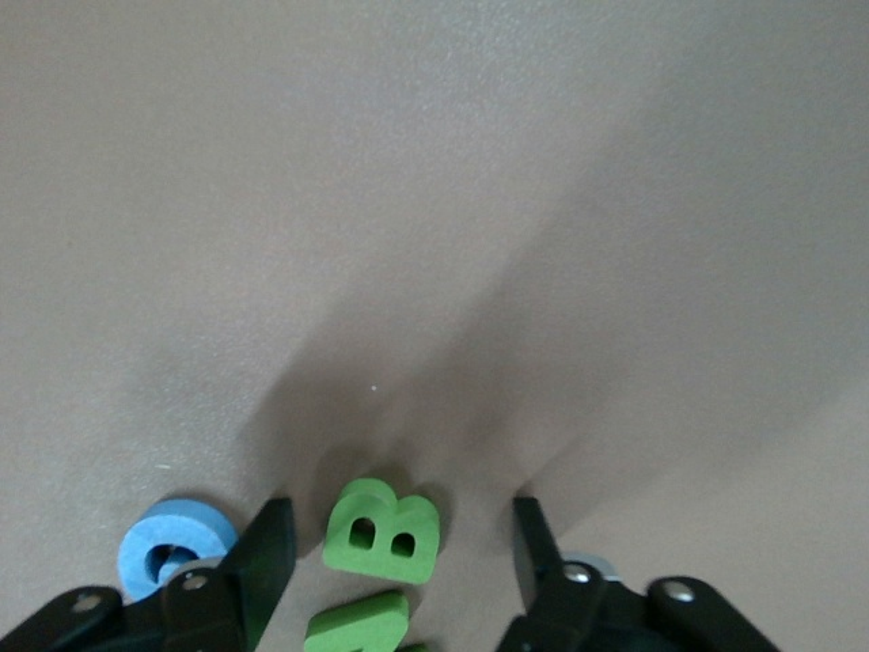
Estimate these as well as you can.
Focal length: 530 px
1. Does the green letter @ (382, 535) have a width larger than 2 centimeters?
Yes
